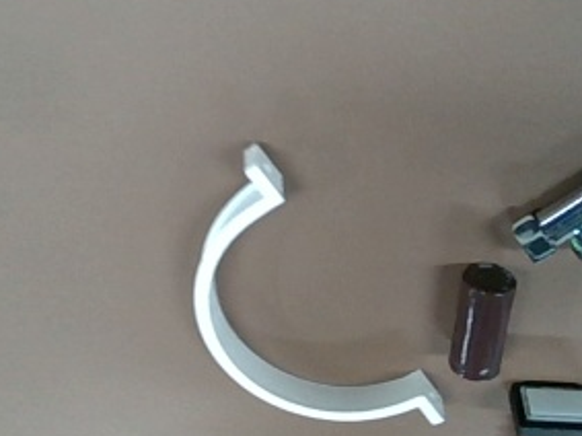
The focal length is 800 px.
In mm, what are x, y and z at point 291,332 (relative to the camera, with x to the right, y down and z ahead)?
(0, 68, 471)

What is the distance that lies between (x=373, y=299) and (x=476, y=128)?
116 mm

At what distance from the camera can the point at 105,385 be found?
0.499 metres

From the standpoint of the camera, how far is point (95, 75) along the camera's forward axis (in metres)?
0.401

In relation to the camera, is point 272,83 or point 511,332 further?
point 511,332

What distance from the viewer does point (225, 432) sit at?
0.514 meters

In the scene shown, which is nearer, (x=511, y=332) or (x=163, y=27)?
(x=163, y=27)

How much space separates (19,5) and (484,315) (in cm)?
28.4

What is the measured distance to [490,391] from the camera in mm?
487

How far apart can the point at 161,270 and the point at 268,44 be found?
146 mm

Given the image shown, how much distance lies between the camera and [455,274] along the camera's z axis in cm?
44.7

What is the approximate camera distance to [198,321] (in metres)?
0.442

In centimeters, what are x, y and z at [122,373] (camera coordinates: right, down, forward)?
(-10.5, 9.7, 49.4)

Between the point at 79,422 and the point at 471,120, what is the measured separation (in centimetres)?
31.4

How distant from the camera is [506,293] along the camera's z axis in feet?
1.382

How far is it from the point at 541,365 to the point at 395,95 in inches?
7.63

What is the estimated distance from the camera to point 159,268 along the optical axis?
0.455 meters

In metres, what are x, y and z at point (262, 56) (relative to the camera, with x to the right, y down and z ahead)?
(-0.014, -0.079, 0.392)

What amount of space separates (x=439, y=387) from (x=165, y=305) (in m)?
0.174

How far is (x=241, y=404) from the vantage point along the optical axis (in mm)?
501
